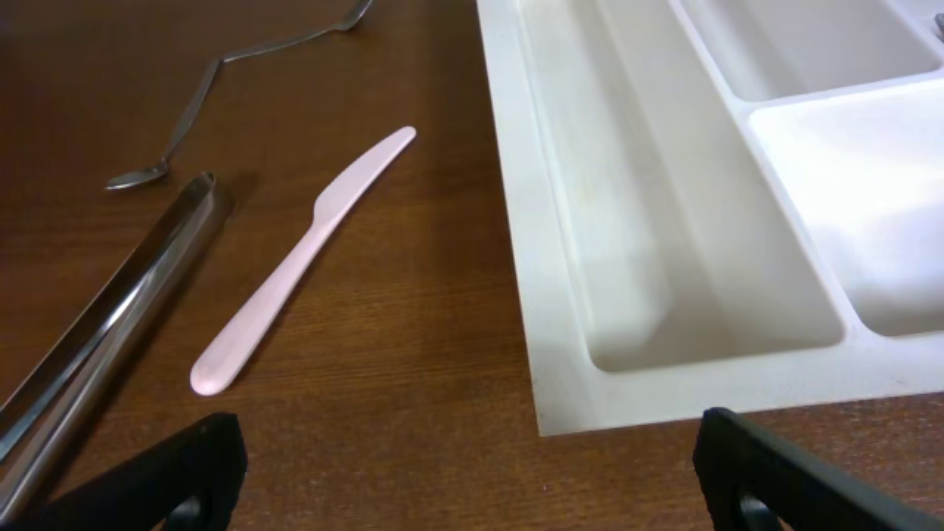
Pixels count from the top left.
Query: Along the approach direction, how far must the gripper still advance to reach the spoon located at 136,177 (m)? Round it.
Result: Something like 0.22m.
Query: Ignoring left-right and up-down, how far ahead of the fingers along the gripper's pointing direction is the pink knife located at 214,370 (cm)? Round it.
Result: 10cm along the approach axis.
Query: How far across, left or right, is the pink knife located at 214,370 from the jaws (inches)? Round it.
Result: Just about 5in left.
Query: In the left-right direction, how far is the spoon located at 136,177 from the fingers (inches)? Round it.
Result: 8in left, roughly.
